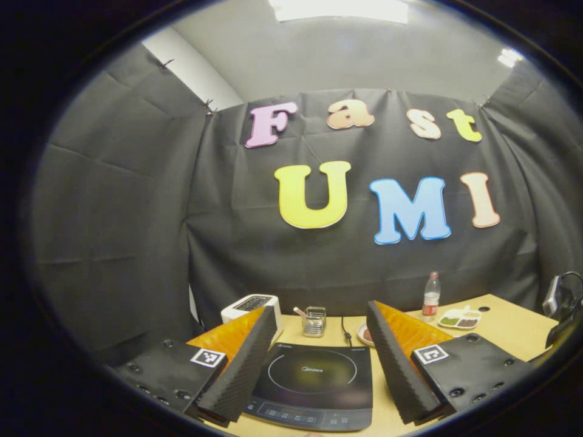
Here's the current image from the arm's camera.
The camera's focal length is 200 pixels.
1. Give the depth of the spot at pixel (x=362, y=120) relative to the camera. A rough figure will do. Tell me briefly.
Depth: 36 inches.
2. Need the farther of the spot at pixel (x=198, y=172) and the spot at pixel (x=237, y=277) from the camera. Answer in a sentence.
The spot at pixel (x=198, y=172) is the more distant one.
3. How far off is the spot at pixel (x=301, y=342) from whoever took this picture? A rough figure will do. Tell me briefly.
About 22 inches from the camera.
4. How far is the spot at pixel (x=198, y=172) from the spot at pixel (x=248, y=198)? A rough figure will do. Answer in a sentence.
That's roughly 17 inches.
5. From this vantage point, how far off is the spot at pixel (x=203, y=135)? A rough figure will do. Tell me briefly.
Approximately 46 inches.
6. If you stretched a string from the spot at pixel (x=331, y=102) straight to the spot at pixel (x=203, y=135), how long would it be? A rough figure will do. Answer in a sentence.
I'd say 36 inches.
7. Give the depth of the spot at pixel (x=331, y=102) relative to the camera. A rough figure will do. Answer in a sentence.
It's roughly 40 inches from the lens.
